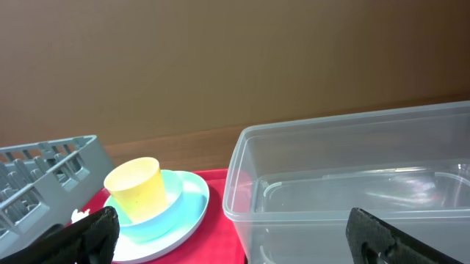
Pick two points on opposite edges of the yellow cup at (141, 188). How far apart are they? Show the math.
Real size ≈ 6.5 cm
Edge pixels: (116, 201), (162, 178)
Apparent size = sqrt((162 - 116)^2 + (201 - 178)^2) = 51 px
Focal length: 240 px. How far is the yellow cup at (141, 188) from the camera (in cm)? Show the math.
Distance = focal length * real size / apparent size = 240 * 6.5 / 51 = 30.6 cm
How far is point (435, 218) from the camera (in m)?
0.17
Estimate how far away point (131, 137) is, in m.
0.69
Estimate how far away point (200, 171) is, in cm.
43.3
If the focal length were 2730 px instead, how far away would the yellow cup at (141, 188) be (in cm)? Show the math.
Distance = focal length * real size / apparent size = 2730 * 6.5 / 51 = 347.9 cm
